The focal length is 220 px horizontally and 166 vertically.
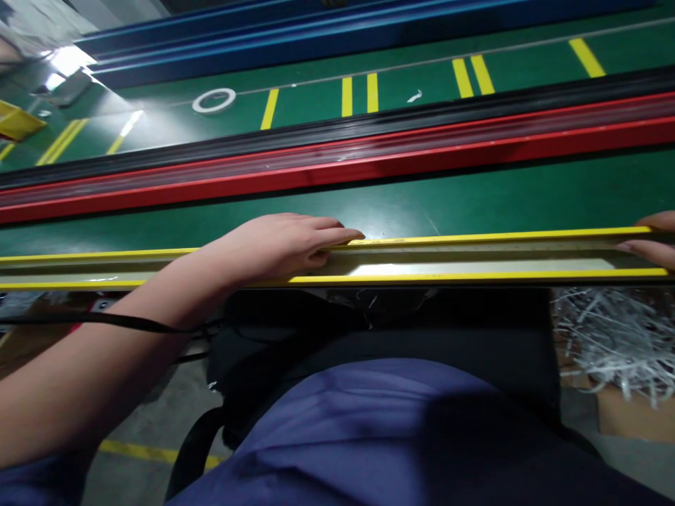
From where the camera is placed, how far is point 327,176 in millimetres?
330

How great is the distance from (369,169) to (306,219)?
153mm

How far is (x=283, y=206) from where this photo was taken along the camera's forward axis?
0.380m

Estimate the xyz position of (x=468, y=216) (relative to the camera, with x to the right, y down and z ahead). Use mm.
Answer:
(185, -69, 286)

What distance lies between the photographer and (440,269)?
10.48 inches

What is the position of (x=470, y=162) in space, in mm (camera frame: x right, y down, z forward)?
(182, -165, 275)

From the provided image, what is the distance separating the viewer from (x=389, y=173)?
1.007ft

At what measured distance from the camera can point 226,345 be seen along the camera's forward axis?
18.55 inches

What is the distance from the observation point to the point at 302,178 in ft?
1.126

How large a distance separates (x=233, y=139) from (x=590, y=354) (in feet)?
3.692

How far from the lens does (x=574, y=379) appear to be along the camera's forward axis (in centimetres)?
53.3

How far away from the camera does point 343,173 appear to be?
320mm

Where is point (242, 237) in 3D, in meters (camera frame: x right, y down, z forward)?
(-0.089, -0.020, 0.222)

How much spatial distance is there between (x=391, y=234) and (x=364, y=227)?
0.045 metres

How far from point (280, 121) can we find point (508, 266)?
54.6cm

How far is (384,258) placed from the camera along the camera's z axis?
0.290 metres
